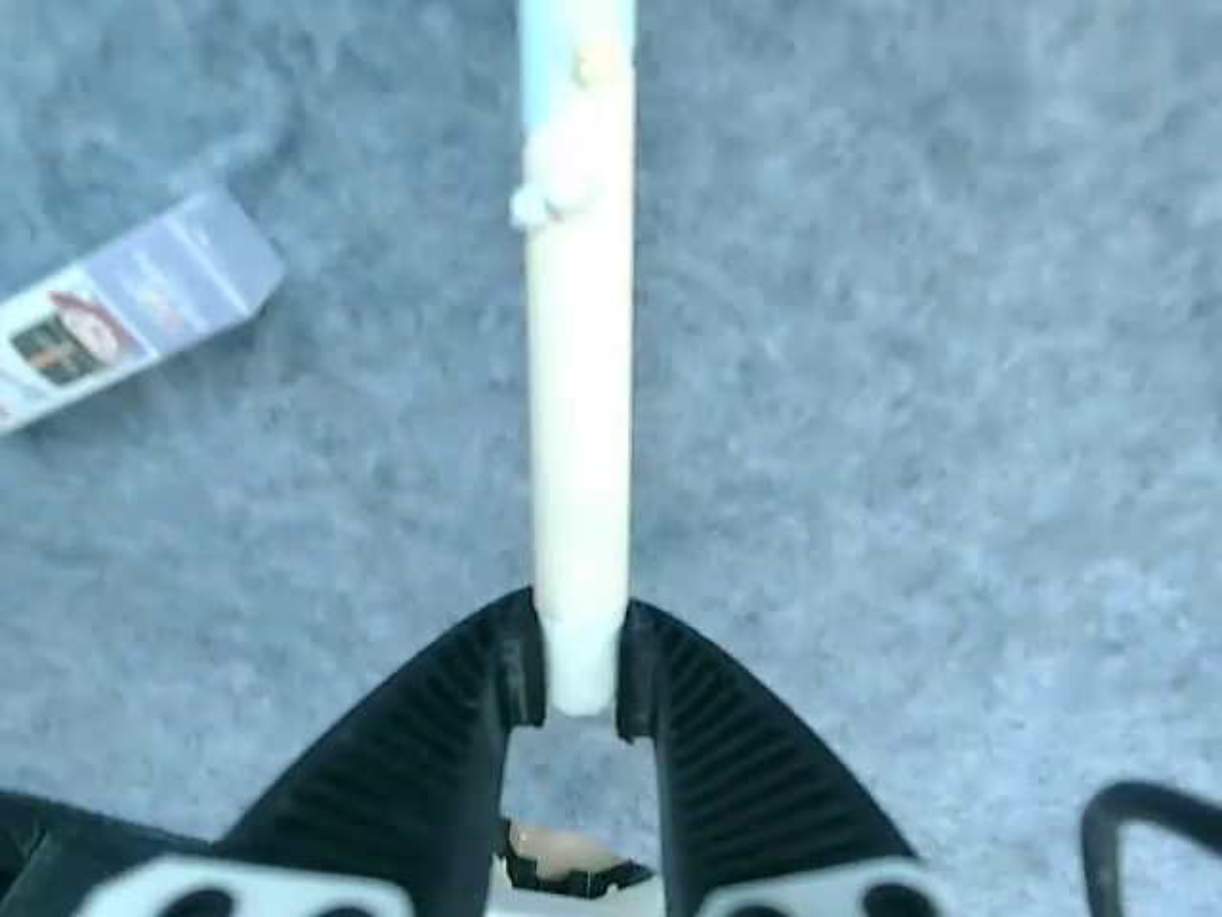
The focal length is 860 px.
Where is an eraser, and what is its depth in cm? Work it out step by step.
Location: (115, 316)
Edges: (88, 254), (150, 366)
Apparent span = √((150 - 88)² + (366 - 254)²) = 128 px
Physical span ≈ 1.7 cm
Distance = focal length · physical span / apparent span = 860 · 1.7 / 128 = 11.4 cm
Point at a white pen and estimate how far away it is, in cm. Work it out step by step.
Location: (577, 365)
Edges: (528, 357), (633, 358)
Apparent span = √((633 - 528)² + (358 - 357)²) = 105 px
Physical span ≈ 1.3 cm
Distance = focal length · physical span / apparent span = 860 · 1.3 / 105 = 10.6 cm
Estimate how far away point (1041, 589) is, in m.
0.158
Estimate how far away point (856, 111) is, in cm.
11.1
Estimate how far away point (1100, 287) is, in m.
0.123
